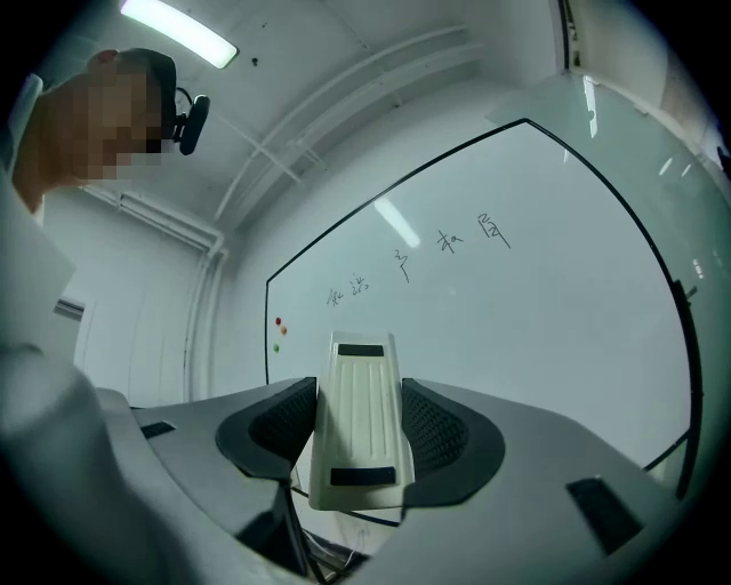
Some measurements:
(1) Hey, which is nearer the camera, the point at [372, 201] or the point at [362, 327]?
Solution: point at [362, 327]
(2) Hey, which is nearer the camera, the point at [392, 158] or the point at [305, 250]?
Solution: point at [305, 250]
(3) Hey, which is nearer the camera, the point at [388, 152] or the point at [260, 157]?
Solution: point at [388, 152]
(4) Say the depth of the point at [231, 215]. [cm]
Solution: 189.8
(5) Let me check the distance from the point at [305, 250] to the point at [362, 327]. [cm]
Solution: 41.8
